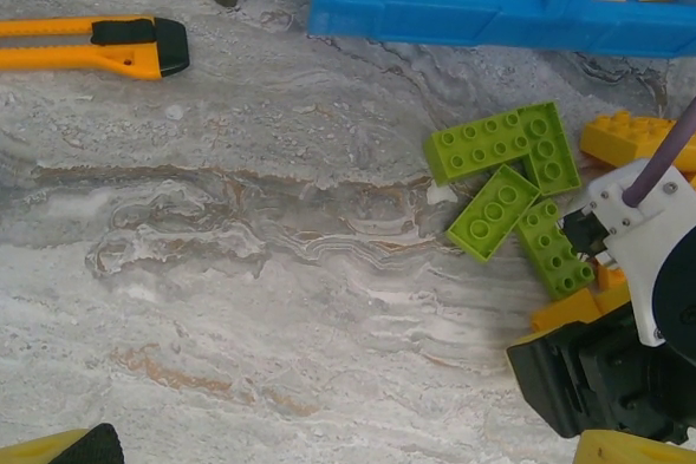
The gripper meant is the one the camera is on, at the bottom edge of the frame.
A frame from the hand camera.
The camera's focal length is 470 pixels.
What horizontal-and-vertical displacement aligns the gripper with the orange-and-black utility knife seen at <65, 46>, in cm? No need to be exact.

left 16cm, up 8cm

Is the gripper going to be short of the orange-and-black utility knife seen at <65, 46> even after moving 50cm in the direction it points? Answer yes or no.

no

